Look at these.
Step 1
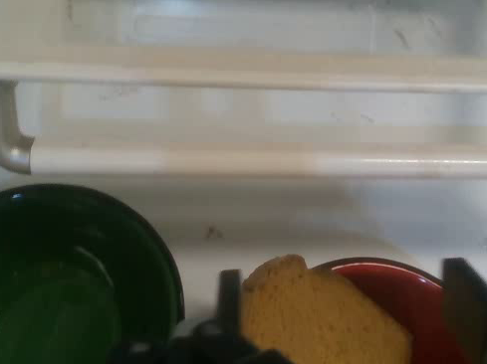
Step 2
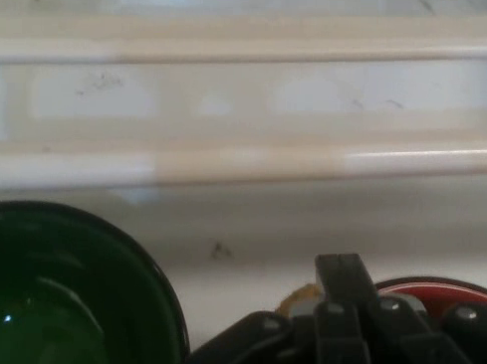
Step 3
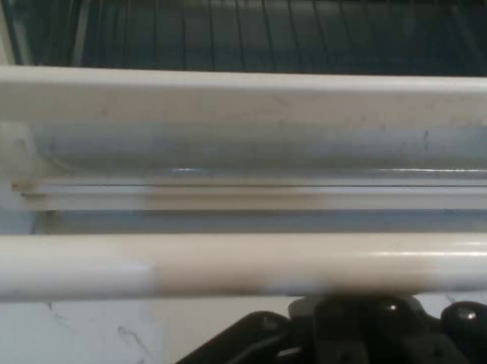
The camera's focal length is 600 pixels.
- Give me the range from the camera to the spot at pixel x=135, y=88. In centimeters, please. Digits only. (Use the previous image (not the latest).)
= 38.2
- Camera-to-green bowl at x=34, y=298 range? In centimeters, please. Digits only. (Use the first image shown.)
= 37.0
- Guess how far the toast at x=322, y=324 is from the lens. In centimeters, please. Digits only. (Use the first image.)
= 32.5
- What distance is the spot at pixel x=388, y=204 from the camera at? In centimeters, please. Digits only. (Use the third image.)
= 42.2
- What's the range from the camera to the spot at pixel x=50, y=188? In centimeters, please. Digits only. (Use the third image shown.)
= 36.3
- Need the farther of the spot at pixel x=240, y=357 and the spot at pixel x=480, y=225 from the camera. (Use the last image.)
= spot at pixel x=480, y=225
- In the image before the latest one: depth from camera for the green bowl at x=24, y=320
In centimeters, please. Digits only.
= 29.9
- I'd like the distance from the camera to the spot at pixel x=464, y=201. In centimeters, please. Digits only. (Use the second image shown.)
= 37.1
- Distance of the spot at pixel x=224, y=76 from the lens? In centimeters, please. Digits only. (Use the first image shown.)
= 28.8
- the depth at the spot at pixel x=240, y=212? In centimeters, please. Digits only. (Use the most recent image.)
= 42.8
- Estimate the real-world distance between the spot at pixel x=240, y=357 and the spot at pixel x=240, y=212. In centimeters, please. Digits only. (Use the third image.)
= 30.9
